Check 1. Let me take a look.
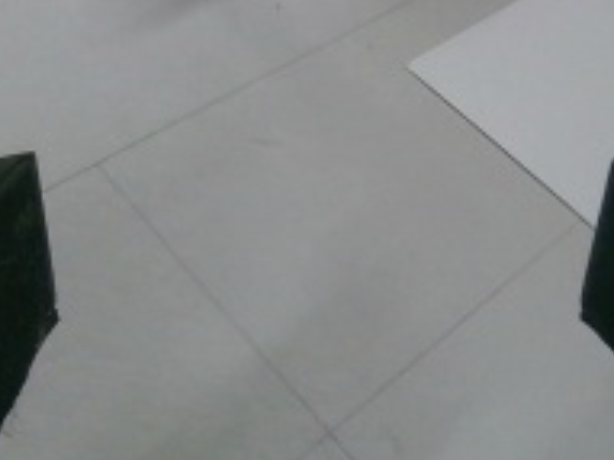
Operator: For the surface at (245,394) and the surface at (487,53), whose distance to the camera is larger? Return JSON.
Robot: {"answer": "surface at (487,53)"}
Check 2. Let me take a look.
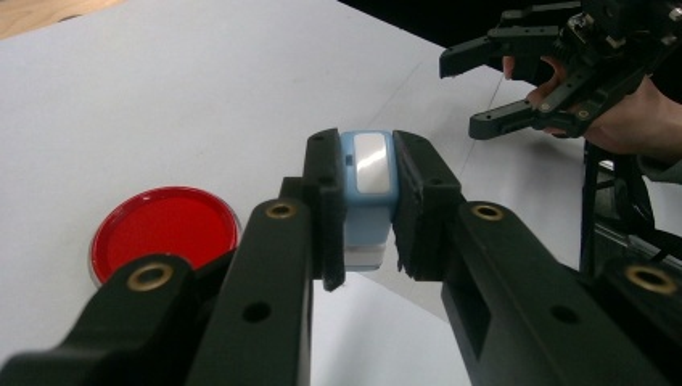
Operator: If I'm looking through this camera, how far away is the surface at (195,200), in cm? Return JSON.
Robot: {"answer_cm": 21.7}
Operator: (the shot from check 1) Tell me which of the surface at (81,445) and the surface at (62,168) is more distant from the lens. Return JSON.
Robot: {"answer": "surface at (62,168)"}
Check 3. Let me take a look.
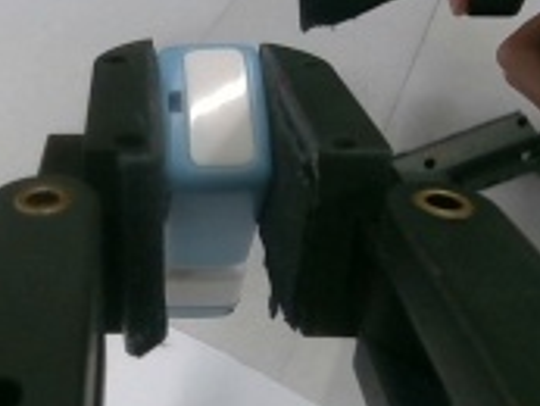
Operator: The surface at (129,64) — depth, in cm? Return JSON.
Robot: {"answer_cm": 10.3}
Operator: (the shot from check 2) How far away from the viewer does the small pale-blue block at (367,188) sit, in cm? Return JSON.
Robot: {"answer_cm": 10.0}
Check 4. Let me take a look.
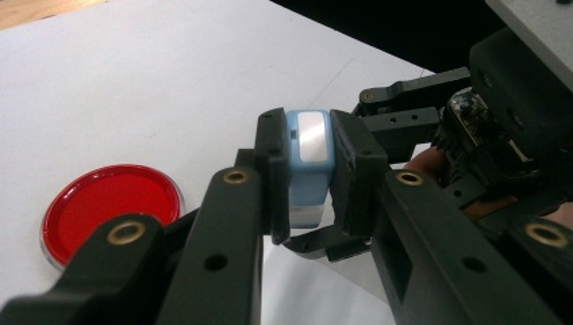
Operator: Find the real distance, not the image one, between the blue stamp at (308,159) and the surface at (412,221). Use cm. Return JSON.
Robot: {"answer_cm": 4.4}
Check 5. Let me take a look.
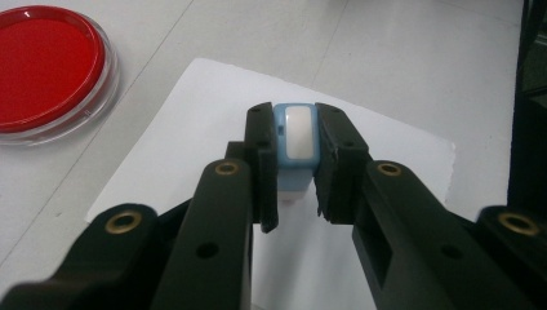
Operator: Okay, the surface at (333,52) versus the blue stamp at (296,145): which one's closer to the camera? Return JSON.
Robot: {"answer": "blue stamp at (296,145)"}
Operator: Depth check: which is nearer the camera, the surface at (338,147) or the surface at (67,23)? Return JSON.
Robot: {"answer": "surface at (338,147)"}
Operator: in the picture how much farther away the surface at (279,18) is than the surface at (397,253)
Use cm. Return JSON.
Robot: {"answer_cm": 11.2}
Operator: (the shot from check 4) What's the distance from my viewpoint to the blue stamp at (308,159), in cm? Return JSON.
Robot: {"answer_cm": 10.1}
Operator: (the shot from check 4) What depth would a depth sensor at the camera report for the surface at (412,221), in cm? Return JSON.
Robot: {"answer_cm": 6.3}
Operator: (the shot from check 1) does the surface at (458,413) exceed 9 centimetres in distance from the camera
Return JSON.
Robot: {"answer": true}
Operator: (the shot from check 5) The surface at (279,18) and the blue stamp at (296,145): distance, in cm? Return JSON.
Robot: {"answer_cm": 10.9}
